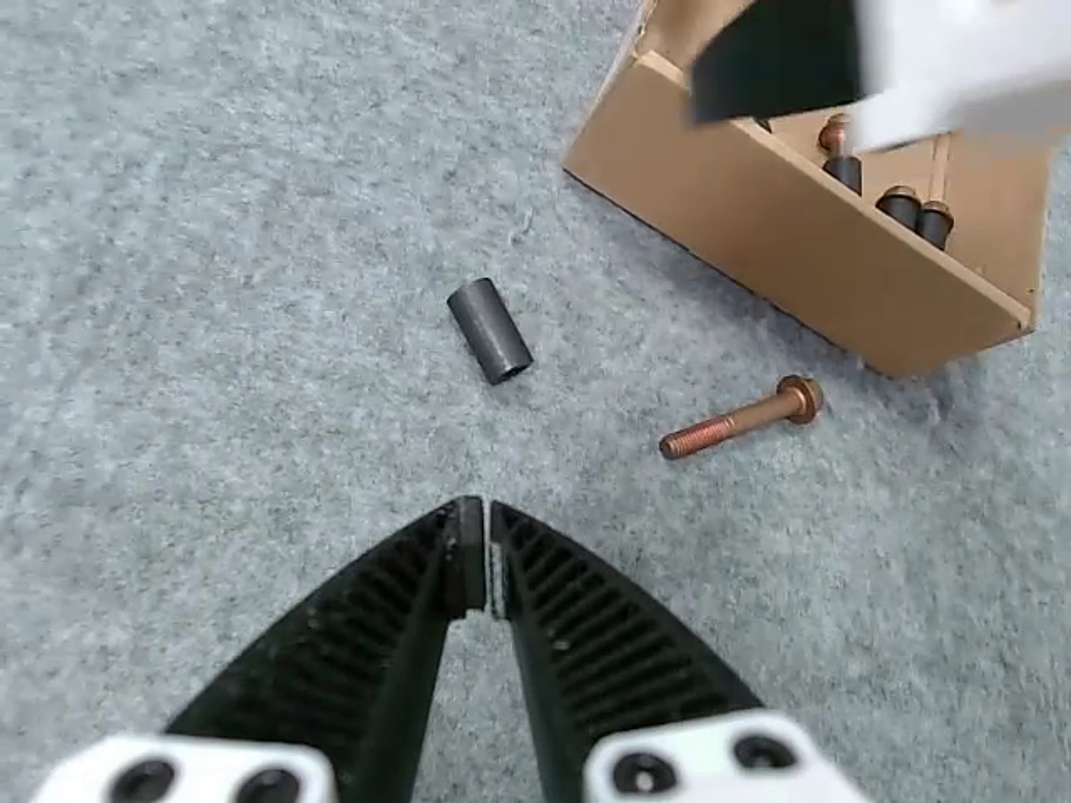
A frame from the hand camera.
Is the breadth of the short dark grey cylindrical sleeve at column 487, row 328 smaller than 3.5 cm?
Yes.
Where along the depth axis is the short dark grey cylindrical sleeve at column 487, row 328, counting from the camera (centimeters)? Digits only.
25.3
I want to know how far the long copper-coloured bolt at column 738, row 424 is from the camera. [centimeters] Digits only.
27.8
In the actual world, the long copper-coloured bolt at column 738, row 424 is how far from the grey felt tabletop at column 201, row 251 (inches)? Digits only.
7.7
